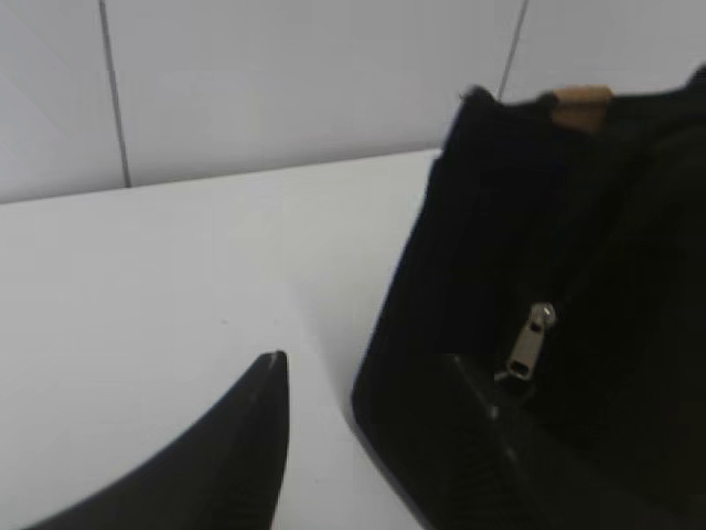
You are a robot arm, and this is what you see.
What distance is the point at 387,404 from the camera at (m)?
About 0.270 m.
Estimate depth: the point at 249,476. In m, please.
Maybe 0.086 m.
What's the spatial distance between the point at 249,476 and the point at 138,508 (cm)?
Best guess: 2.3 cm.
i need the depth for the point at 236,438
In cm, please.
Estimated at 8.3 cm.
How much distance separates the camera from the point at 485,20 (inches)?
It's 21.8 in away.
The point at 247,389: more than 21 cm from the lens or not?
No
